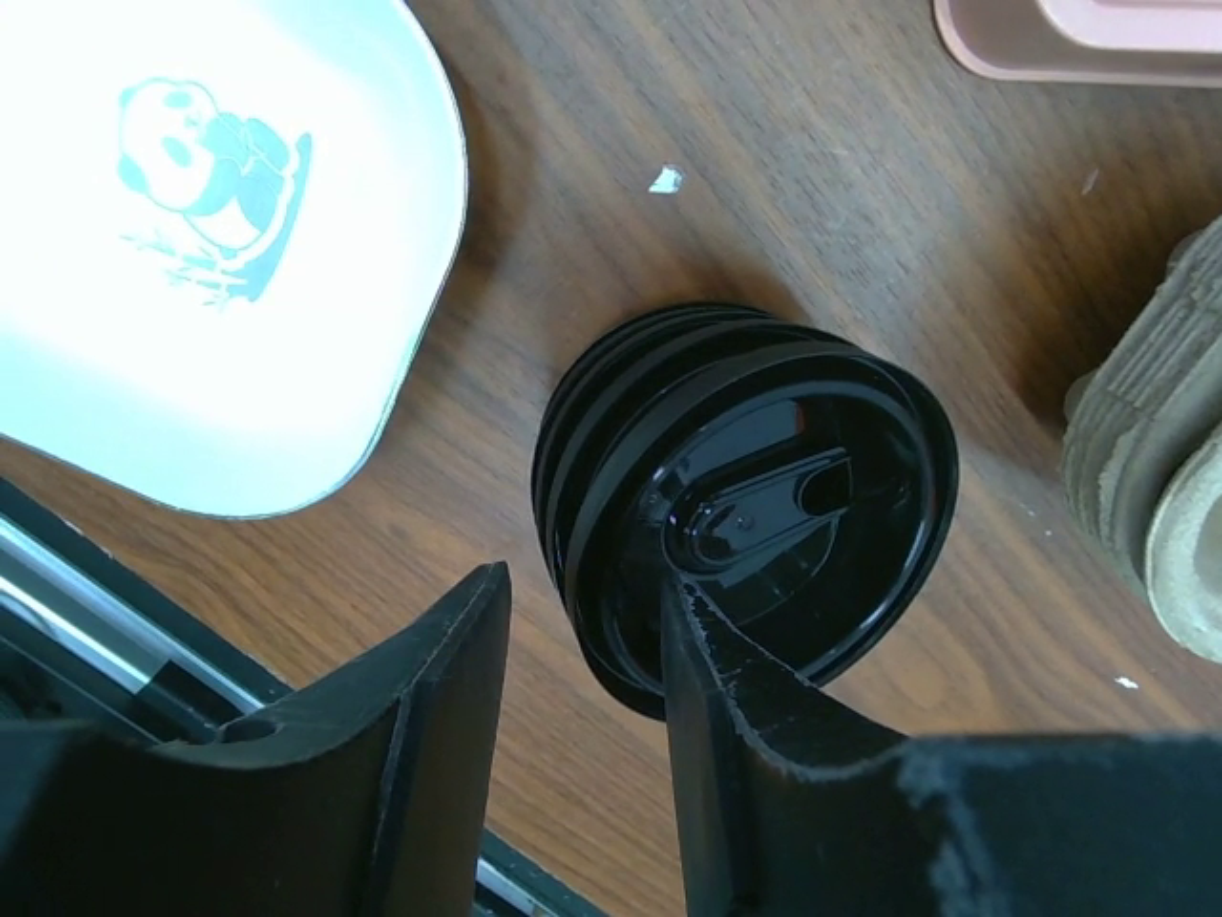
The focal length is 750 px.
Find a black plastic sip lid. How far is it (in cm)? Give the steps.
Pixel: (732, 453)
Edges: (541, 537), (955, 453)
Apparent size = √((955 − 541)² + (537 − 453)²) = 422 px
Real size ≈ 9.0 cm
Distance from the camera = focal length × real size / apparent size = 750 × 9.0 / 422 = 16.0 cm
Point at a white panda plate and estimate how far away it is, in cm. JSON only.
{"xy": [235, 176], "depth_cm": 19.5}
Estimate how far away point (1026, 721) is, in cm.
26.7
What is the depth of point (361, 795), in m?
0.064
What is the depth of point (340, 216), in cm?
19.8
